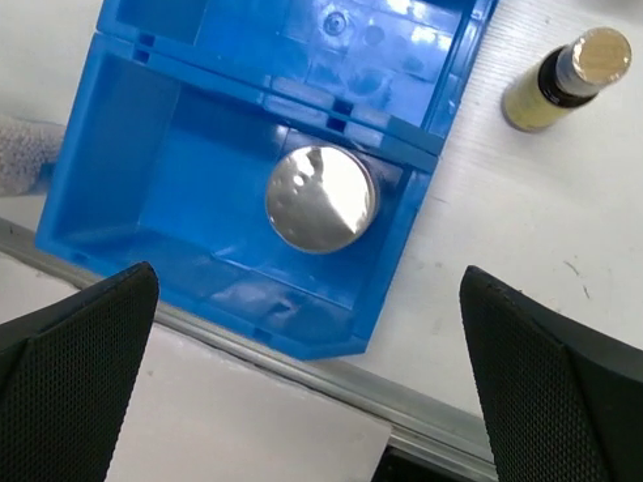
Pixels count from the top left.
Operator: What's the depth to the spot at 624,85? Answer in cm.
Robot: 37.7 centimeters
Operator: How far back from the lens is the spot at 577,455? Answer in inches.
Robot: 3.2 inches
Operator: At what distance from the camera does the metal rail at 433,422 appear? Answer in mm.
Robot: 434 millimeters
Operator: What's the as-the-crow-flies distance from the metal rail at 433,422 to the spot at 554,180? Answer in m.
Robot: 0.222 meters
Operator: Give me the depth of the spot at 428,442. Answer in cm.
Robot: 43.7 centimeters
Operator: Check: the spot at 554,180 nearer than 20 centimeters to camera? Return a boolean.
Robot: false
